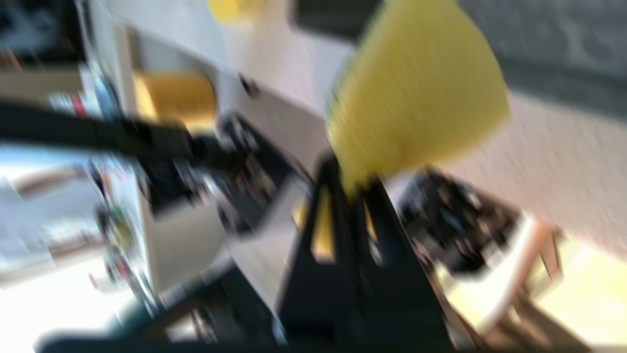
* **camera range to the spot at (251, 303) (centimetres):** 26.9
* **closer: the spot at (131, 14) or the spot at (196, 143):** spot at (196, 143)
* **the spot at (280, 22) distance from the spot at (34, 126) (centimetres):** 33.4
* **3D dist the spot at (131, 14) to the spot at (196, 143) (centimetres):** 56.6
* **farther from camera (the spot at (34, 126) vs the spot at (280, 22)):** spot at (280, 22)
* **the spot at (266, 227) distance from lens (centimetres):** 57.2
